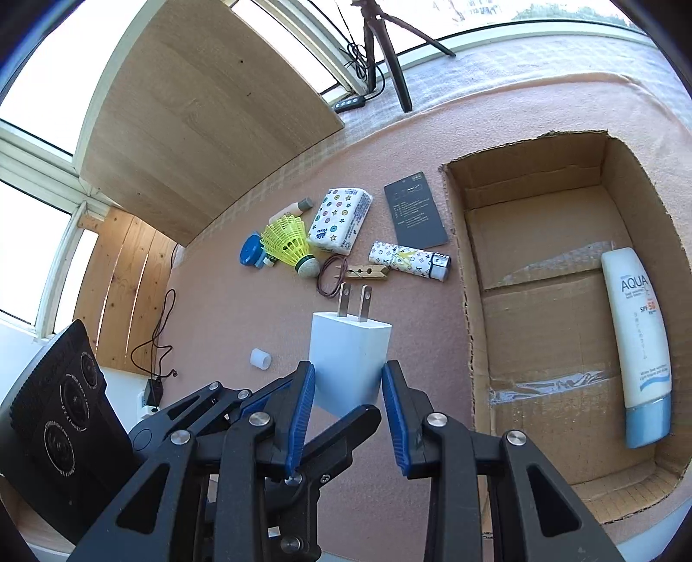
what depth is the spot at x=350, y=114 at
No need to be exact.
39 cm
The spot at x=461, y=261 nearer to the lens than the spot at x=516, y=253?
yes
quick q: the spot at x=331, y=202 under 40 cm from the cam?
yes
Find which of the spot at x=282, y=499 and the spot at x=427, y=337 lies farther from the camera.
the spot at x=427, y=337
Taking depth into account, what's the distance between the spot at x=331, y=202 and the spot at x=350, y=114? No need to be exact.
24 cm
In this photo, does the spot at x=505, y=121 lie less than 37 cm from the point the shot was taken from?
yes
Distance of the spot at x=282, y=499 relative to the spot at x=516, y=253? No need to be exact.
22 cm
